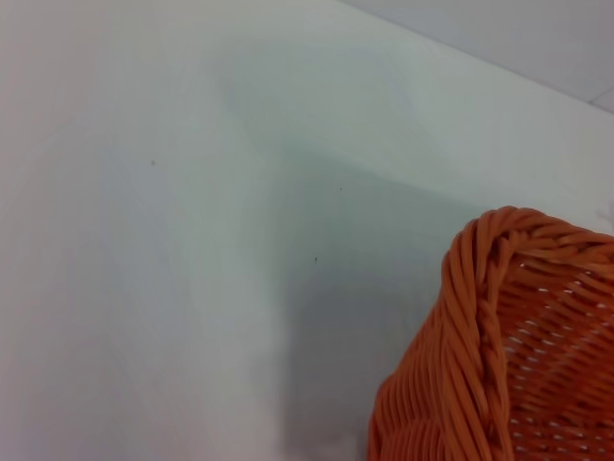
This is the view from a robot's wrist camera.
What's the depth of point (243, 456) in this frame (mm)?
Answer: Maybe 231 mm.
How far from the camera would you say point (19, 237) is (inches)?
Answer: 9 in or so.
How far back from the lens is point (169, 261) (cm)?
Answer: Looks like 25 cm.
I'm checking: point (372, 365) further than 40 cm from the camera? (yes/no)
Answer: No.
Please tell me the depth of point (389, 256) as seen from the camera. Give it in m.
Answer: 0.30 m from the camera.
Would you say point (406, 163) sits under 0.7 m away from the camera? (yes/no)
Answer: Yes.
